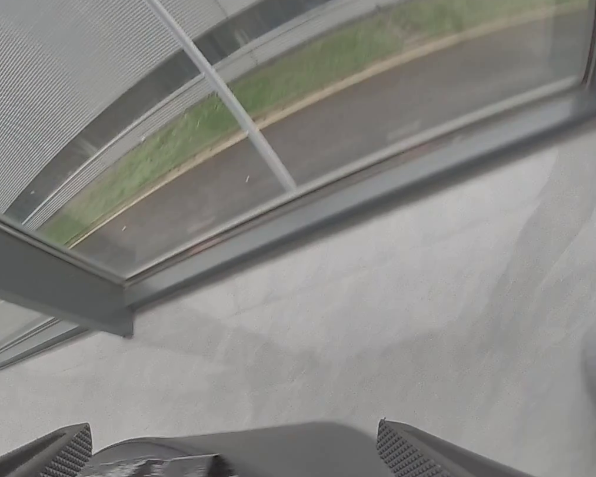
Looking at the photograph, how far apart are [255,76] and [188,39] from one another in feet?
0.389

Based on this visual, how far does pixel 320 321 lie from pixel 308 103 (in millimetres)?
406

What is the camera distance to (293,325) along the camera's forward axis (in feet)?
2.012

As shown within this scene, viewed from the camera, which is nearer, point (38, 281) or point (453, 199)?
point (38, 281)

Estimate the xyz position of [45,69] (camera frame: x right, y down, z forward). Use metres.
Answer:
(-0.329, -0.250, 0.303)

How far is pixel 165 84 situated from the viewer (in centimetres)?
40.6

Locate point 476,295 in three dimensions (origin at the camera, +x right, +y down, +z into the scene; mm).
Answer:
(334, 96, 535)

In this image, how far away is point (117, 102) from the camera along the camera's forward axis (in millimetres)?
393

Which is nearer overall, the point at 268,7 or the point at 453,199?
the point at 268,7

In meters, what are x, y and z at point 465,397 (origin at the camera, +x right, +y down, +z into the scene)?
(0.298, 0.257, 0.462)

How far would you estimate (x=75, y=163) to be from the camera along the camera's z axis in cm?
43.5

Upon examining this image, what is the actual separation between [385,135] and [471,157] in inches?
7.39

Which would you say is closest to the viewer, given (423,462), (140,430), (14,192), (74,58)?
(423,462)

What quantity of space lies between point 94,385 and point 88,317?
1.010ft

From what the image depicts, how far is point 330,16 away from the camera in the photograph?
0.409m

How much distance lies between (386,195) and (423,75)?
0.247 meters

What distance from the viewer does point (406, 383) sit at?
0.501m

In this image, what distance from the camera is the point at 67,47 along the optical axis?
0.299 meters

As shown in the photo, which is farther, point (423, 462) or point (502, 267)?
point (502, 267)

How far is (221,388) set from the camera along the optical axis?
59.1 cm

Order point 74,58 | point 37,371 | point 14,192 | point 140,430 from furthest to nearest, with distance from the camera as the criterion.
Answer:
point 37,371, point 140,430, point 14,192, point 74,58

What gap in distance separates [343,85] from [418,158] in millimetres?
242

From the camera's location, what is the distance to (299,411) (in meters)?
0.527
